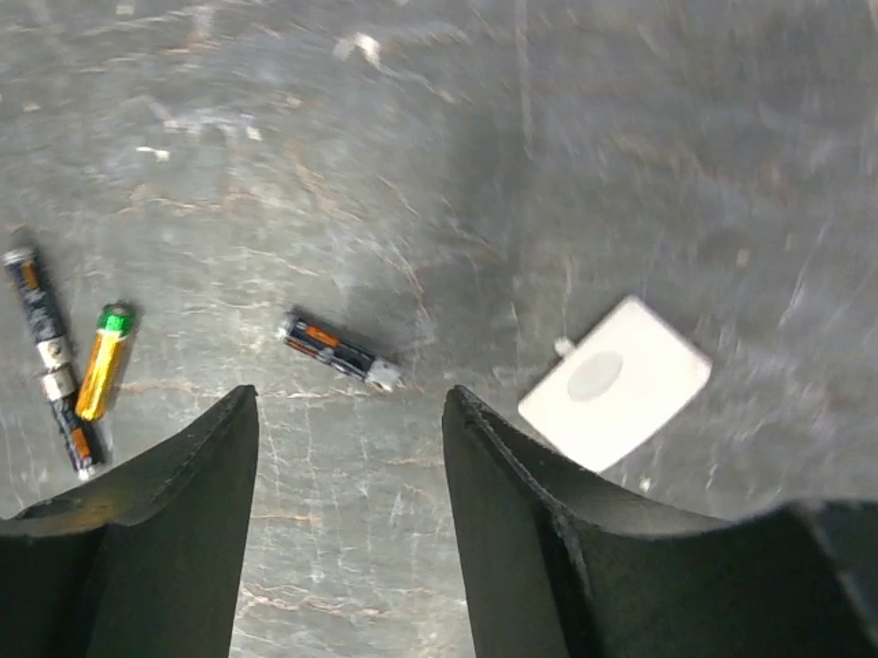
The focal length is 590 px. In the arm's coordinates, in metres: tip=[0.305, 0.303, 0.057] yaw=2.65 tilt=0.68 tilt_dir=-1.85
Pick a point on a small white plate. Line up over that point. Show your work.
Small white plate: at (615, 381)
Spot straight below the gripper: (371, 355)
Offset right in the image ~ 0.074 m
Offset up in the image ~ -0.005 m
Image right, in the arm's axes = (cos(yaw), sin(yaw)) = (cos(2.65), sin(2.65)) = (-0.882, 0.472)
Image up, in the arm's axes = (-sin(yaw), cos(yaw)) = (-0.472, -0.882)
Move = offset right * image right + offset up * image up = 0.074 * (-0.882, 0.472) + (-0.005) * (-0.472, -0.882) = (-0.063, 0.039) m
Goal = tip + move = (0.305, 0.303) + (-0.063, 0.039) = (0.242, 0.342) m
Distance to move = sqrt((-0.063)**2 + 0.039**2) = 0.074 m
Lined up already (within 0.02 m)? 0.074 >= 0.02, so no
